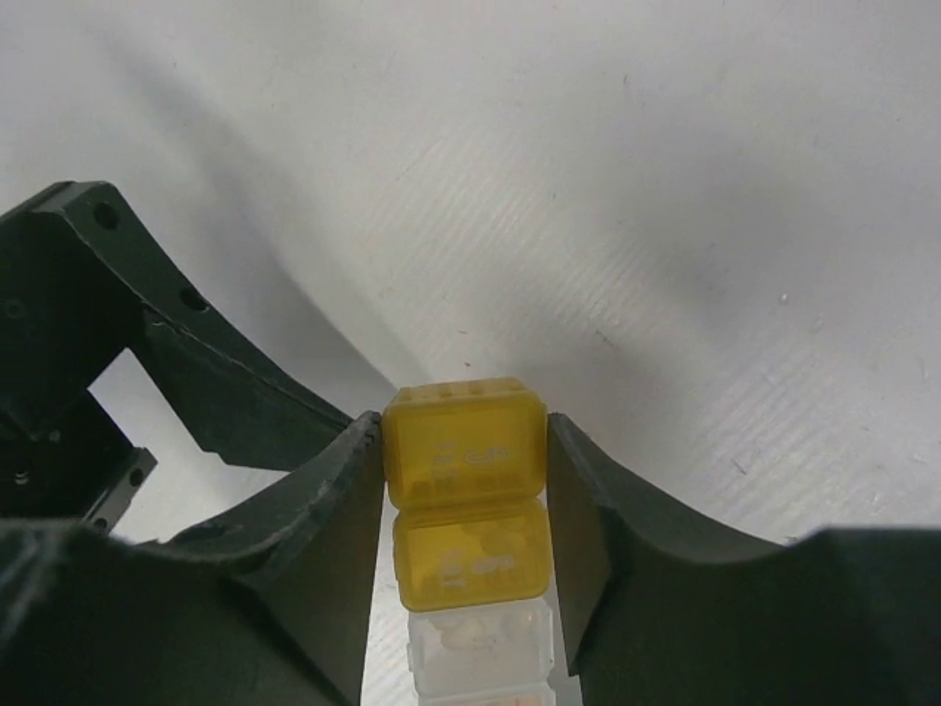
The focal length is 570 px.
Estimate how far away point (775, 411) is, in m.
0.179
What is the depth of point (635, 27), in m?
0.184
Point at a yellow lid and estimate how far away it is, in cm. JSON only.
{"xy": [475, 555], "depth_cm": 14.6}
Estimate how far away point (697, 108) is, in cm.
17.9
